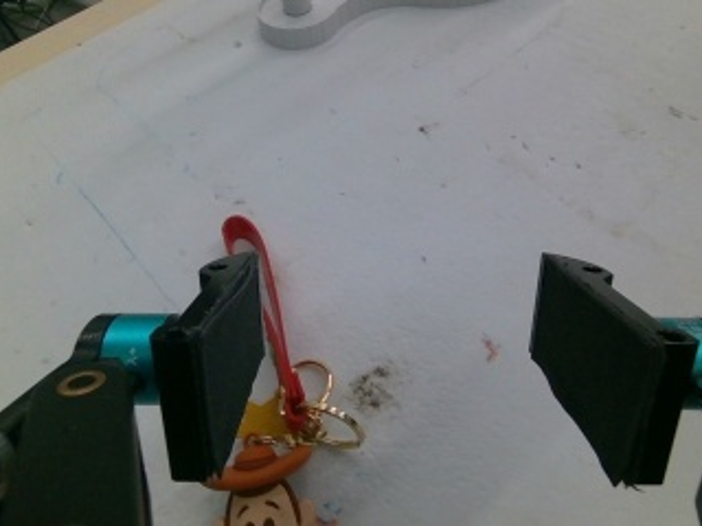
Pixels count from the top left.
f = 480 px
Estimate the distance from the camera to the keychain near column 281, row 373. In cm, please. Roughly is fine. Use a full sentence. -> The range from the camera to the keychain near column 281, row 373 is 19 centimeters.
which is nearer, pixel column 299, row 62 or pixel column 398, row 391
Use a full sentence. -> Out of pixel column 299, row 62 and pixel column 398, row 391, closest to the camera is pixel column 398, row 391.
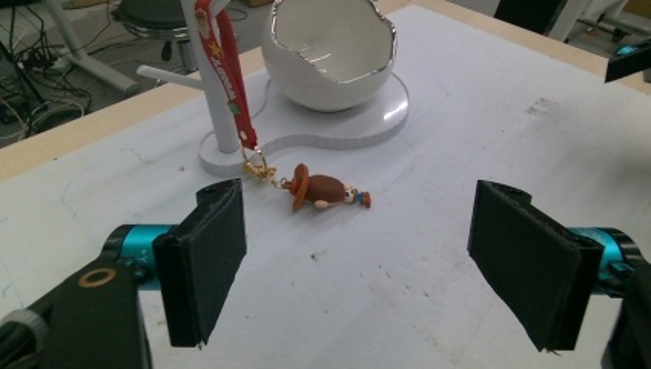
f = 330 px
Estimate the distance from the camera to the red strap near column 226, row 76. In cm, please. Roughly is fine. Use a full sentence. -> The range from the camera to the red strap near column 226, row 76 is 23 centimeters.
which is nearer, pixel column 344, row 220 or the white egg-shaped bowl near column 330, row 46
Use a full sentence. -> Out of pixel column 344, row 220 and the white egg-shaped bowl near column 330, row 46, closest to the camera is pixel column 344, row 220.
